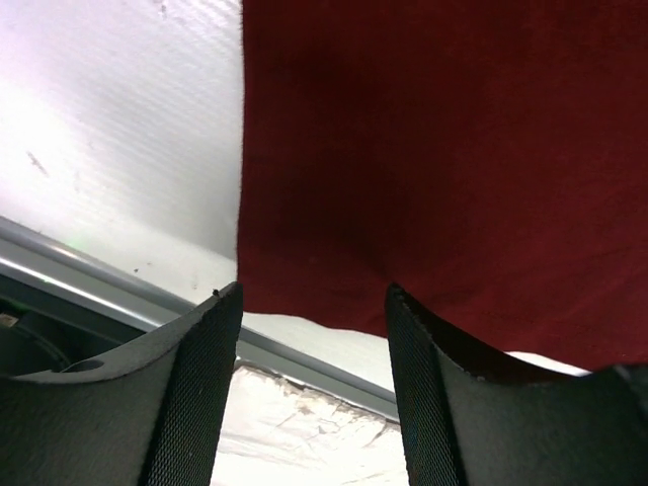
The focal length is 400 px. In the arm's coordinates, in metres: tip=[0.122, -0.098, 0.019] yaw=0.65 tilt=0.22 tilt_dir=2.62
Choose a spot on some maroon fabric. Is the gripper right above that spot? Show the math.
Maroon fabric: at (449, 149)
Spot straight below the gripper: (313, 284)
Offset right in the picture ≈ 0.042 m
Offset up in the picture ≈ 0.061 m
Picture right, in the arm's axes = (cos(yaw), sin(yaw)) = (cos(0.65), sin(0.65)) = (0.796, 0.605)
Picture up, in the arm's axes = (-sin(yaw), cos(yaw)) = (-0.605, 0.796)
Move = offset right × picture right + offset up × picture up = 0.042 × (0.796, 0.605) + 0.061 × (-0.605, 0.796) = (-0.003, 0.074) m
Goal = tip + move = (0.122, -0.098) + (-0.003, 0.074) = (0.119, -0.024) m
Distance to move = √((-0.003)² + 0.074²) = 0.074 m
Lined up (within 0.02 m)? 0.074 ≥ 0.02, so no
